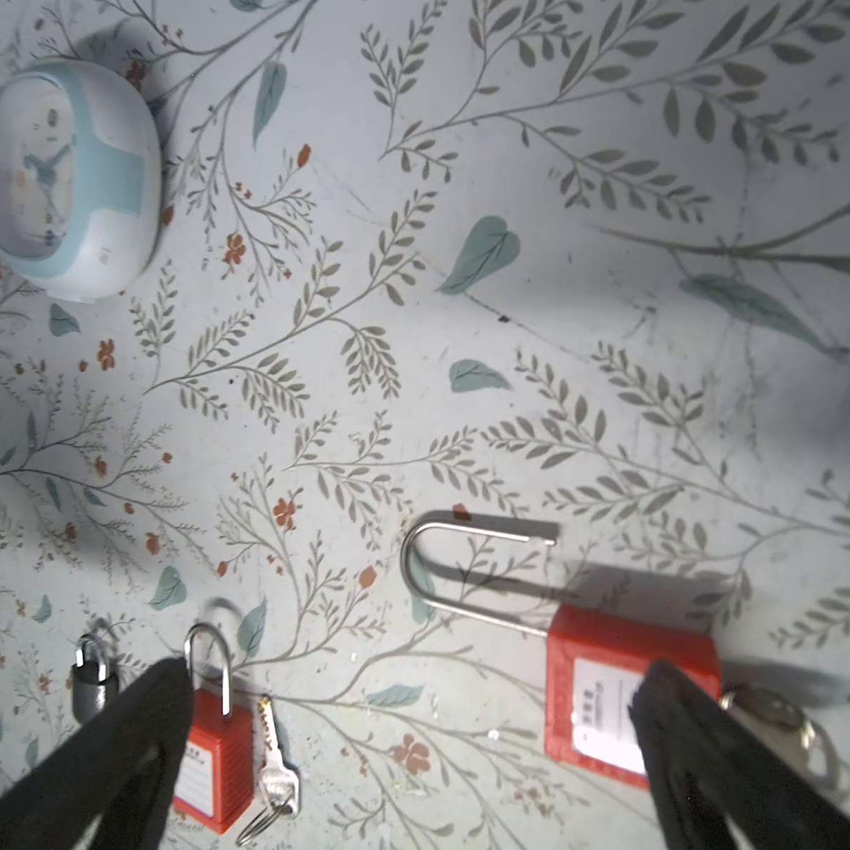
- Locate a key with one point. Not visible? Then just say "skip".
- (771, 710)
- What do the fingertips have to move, sideways, up/down and forward/back, to reach the clock at (71, 176)? Reply in plain English. Not visible? Then just say "skip".
- The clock at (71, 176) is 15.0cm left, 8.1cm up and 17.4cm forward.
